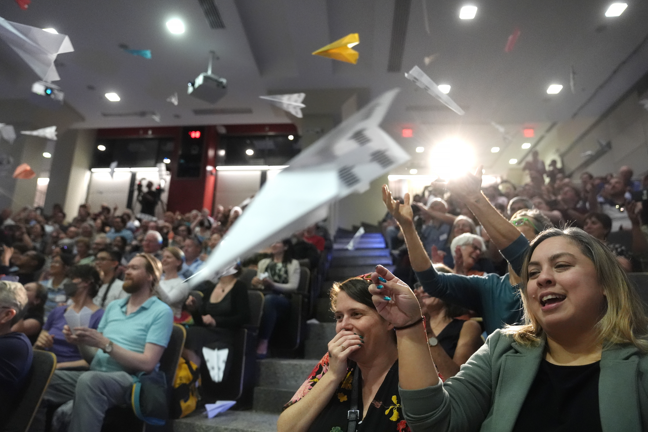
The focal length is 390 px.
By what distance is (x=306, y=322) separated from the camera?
290 centimetres

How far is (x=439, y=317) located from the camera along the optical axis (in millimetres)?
1650

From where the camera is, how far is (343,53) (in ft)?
6.13

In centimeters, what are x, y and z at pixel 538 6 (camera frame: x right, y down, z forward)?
(217, -212, 397)

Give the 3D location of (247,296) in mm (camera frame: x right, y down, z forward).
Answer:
(-473, 494, 2413)

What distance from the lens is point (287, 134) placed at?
8.42 m

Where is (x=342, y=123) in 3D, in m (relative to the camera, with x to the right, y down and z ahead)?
(0.03, -0.14, 0.60)

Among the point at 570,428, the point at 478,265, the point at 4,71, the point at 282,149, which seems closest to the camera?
the point at 570,428

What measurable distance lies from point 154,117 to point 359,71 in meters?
3.63

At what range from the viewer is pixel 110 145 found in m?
9.01

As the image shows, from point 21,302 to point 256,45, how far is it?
13.6ft

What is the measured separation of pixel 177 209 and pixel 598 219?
777cm

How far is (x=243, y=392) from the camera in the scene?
225 cm

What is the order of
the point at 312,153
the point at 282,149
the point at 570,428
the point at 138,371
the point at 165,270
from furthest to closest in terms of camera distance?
the point at 282,149 → the point at 165,270 → the point at 138,371 → the point at 570,428 → the point at 312,153

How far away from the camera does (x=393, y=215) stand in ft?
3.92

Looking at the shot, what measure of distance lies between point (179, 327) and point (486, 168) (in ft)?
26.7

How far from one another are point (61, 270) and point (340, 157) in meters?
3.28

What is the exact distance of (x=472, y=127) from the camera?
6.11m

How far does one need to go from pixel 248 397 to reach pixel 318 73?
13.8 feet

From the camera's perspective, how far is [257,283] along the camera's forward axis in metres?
2.94

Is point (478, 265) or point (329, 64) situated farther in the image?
point (329, 64)

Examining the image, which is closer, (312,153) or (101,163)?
(312,153)
